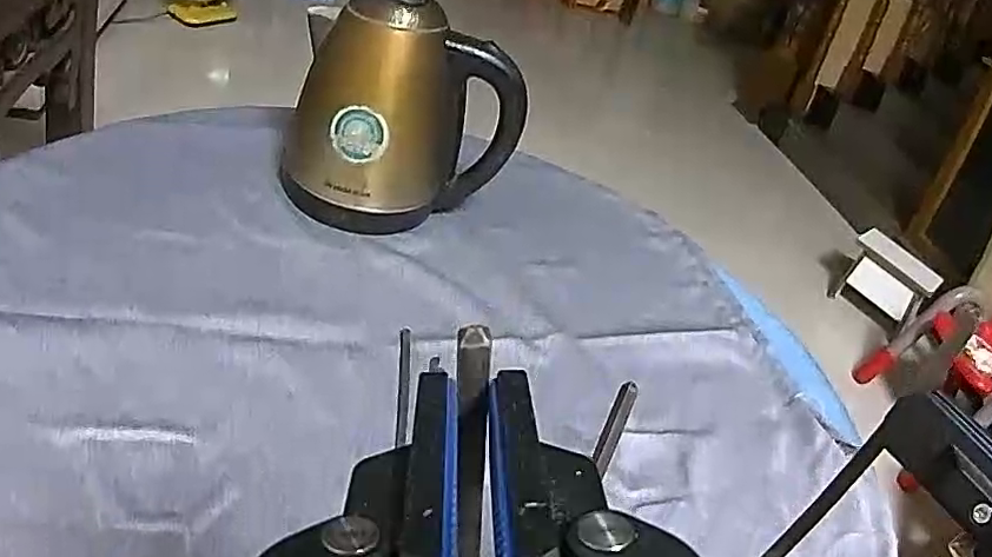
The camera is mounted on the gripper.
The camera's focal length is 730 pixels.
Is the width of the gold electric kettle under 0.5 m? (Y/N)
Y
To get to the gold electric kettle, must the grey cloth at [132, 318] move right or left in the picture?
Right
With the grey cloth at [132, 318] as the fixed target, is the gold electric kettle moved down or up in the image?
Down
